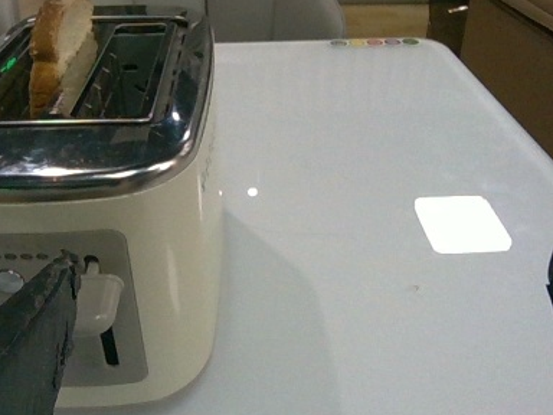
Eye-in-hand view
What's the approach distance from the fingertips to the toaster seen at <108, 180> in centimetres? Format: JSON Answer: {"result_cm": 12.9}
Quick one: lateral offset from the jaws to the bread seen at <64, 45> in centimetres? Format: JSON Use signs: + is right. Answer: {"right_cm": -11.5}
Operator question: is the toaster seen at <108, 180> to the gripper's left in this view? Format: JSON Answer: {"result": true}
